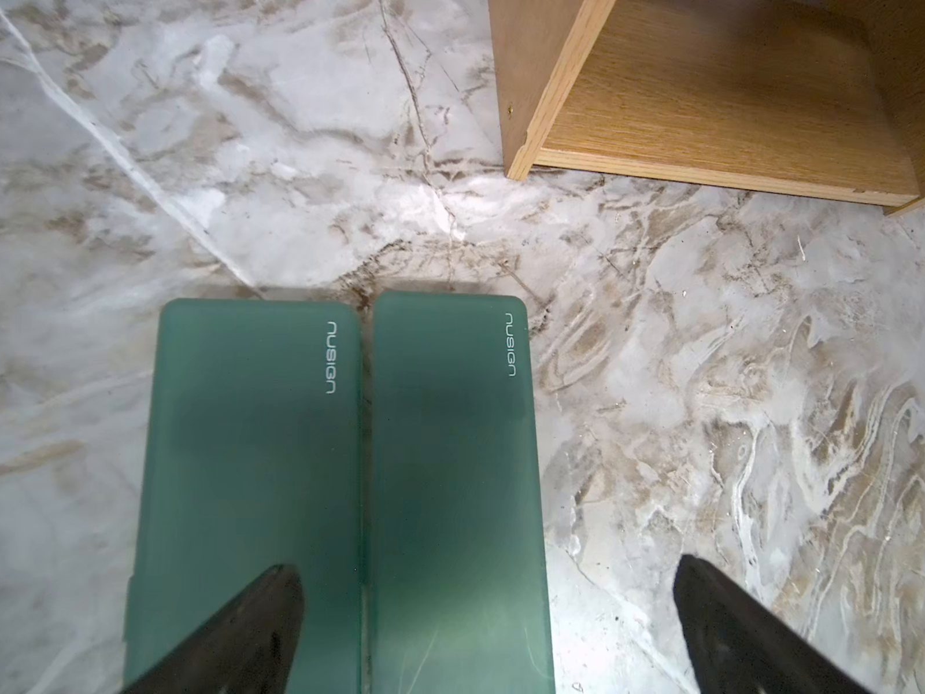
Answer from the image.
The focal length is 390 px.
The lateral offset of the inner green case near <458, 596> from the gripper fingertips is 0.011 metres to the left.
Along the gripper's pointing direction, the inner green case near <458, 596> lies ahead of the fingertips by 0.030 metres.
